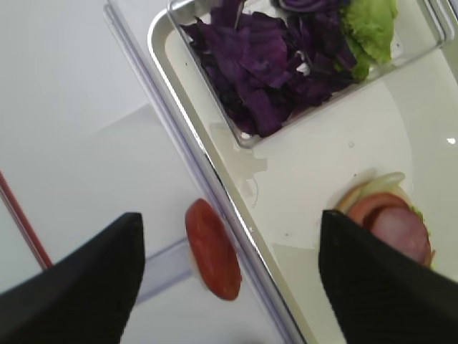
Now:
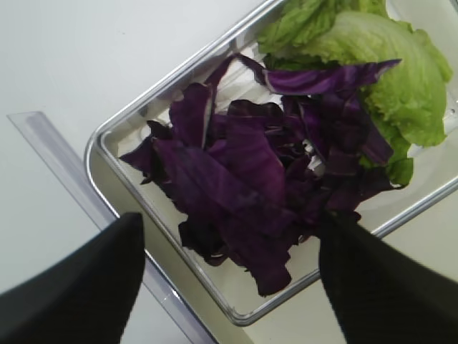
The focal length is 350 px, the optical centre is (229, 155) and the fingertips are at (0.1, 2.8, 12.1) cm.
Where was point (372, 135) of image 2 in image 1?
[344, 48]
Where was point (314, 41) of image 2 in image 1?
out of view
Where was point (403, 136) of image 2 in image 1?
[364, 50]
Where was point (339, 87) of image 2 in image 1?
[327, 6]
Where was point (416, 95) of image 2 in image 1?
[374, 20]
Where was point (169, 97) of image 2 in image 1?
out of view
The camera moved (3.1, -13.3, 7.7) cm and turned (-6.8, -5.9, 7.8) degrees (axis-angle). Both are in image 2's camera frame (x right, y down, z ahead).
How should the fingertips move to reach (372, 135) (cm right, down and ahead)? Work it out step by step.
In image 1: (344, 48)
Lens distortion: small
Corrected for the turn = (344, 48) rotated by (6.8, 5.9, -7.8) degrees = (372, -24)
Disparity in y = -24 - 135 = -159 px
Pixels from centre = -24 - 155 = -179 px
Depth = (focal length × move down - pixels from centre × move ahead) / disparity = (350 × (-13.3) - (-179) × 7.7) / (-159) = (-4655 - (-1378.3)) / (-159) = -3276.7 / (-159) = 20.6 cm
Right of the camera = (x - centre x) × depth / focal length = (372 - 229) × 20.6 / 350 = 8.4 cm
Down from the camera = (y - centre y) × depth / focal length = (135 - 155) × 20.6 / 350 = -1.2 cm
Offset = (right, down, depth) - fingertips = (8.4, -1.2, 20.6) - (0.1, 2.8, 12.1) = (8.3, -4.0, 8.5) cm
Between the fingers? no
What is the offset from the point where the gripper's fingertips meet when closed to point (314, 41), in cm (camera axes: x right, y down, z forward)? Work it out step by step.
In image 1: out of view, so can't triangulate
Depth ≈ 19.2 cm
Right of the camera = (x - centre x) × depth / focal length = (314 - 229) × 19.2 / 350 = 4.7 cm
Down from the camera = (y - centre y) × depth / focal length = (41 - 155) × 19.2 / 350 = -6.3 cm
Offset = (right, down, depth) - fingertips = (4.7, -6.3, 19.2) - (0.1, 2.8, 12.1) = (4.6, -9.1, 7.1) cm
Between the fingers? no
